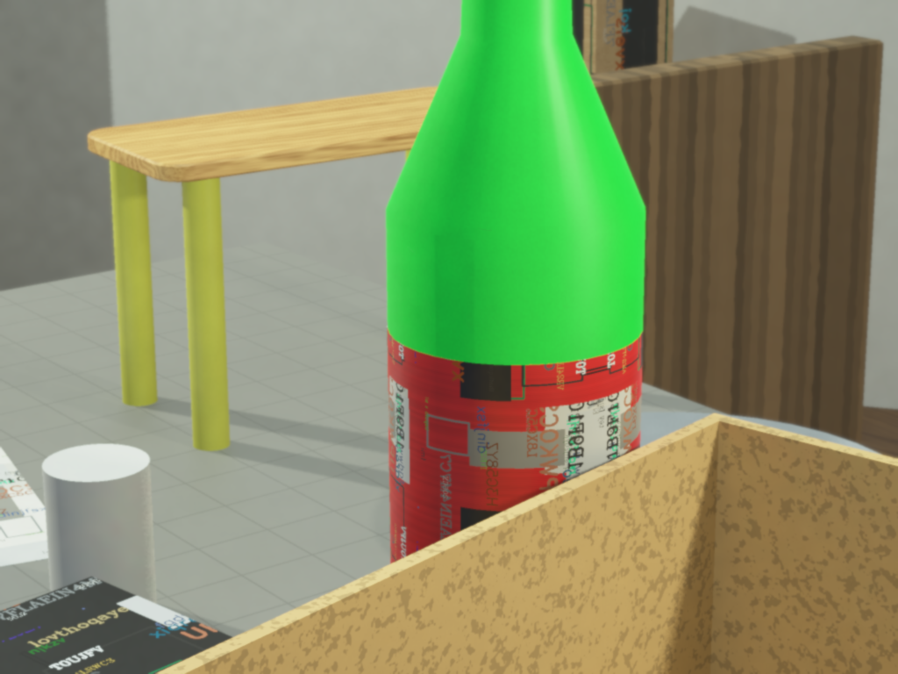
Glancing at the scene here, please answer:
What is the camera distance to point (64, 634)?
68.6 cm

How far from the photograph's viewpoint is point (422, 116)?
1016 millimetres

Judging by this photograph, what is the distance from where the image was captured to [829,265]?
2809 millimetres

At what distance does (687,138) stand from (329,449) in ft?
5.556

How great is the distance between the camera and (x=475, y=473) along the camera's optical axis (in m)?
0.609

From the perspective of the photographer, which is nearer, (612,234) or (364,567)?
(612,234)

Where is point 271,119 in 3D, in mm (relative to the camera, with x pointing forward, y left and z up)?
(1010, 84, 103)

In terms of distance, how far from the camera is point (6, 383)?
1.055 metres

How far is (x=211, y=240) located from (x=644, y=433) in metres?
0.208

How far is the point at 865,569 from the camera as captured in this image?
61.9 cm

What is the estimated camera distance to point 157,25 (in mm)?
4047

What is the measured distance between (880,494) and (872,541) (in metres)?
0.015

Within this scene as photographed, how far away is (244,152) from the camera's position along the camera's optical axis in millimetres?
941

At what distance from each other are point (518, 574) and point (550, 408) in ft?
0.172

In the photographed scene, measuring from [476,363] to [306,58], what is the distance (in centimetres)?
342.7

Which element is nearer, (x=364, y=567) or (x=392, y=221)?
(x=392, y=221)

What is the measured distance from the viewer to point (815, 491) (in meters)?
0.625

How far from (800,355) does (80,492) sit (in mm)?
2142

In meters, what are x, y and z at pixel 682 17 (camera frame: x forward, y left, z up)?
(3.739, -0.411, 0.561)

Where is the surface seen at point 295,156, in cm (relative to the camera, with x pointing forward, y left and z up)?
(94.7, 6.9, 8.0)
